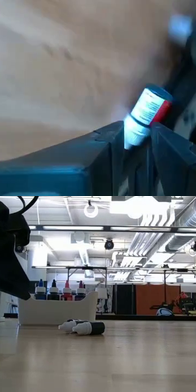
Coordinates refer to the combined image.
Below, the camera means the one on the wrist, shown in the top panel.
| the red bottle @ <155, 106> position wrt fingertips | right by 0.3 inches, up by 0.6 inches and forward by 0.0 inches |
